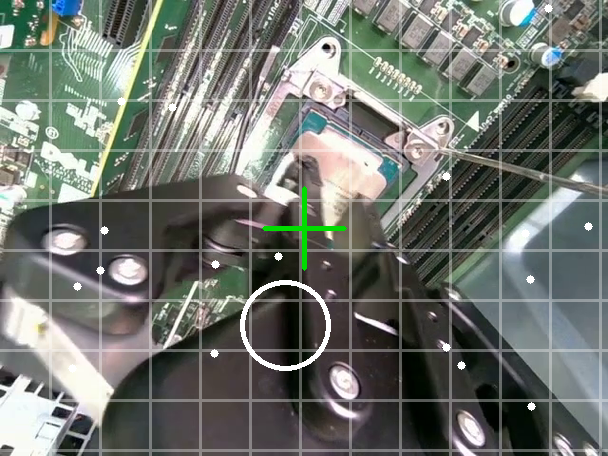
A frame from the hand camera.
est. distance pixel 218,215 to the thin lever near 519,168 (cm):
9.1
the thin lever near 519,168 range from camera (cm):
11.5
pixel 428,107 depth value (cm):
15.0
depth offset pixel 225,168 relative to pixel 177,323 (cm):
-5.4
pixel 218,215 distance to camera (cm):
10.0
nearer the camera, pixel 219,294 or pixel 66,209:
pixel 66,209
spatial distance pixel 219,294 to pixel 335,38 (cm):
14.0
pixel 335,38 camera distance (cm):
13.7
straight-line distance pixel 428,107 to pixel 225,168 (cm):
8.8
